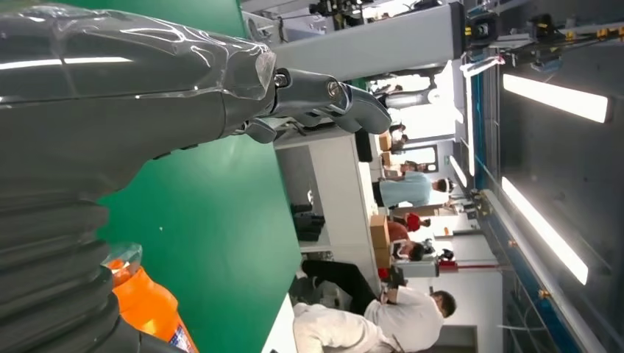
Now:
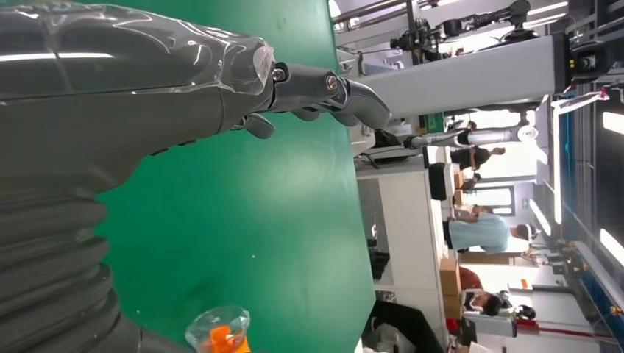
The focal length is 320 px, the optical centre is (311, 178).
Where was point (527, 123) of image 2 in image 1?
[435, 86]
